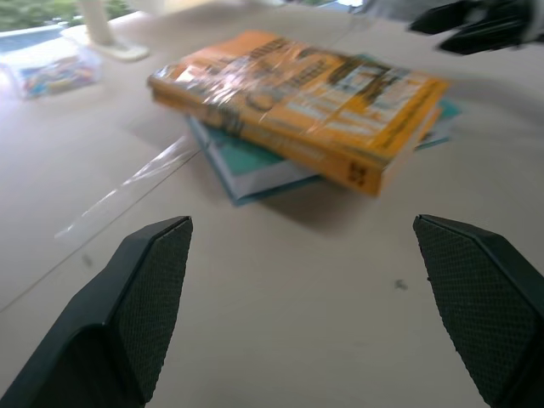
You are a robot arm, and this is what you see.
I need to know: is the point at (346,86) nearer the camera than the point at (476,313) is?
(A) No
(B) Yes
(A)

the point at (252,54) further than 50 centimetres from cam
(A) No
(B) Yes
(A)

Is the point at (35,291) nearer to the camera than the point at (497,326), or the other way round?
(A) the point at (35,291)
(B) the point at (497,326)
(B)

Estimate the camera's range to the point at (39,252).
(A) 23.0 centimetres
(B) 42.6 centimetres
(A)

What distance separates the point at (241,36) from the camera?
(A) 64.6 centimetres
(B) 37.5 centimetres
(B)

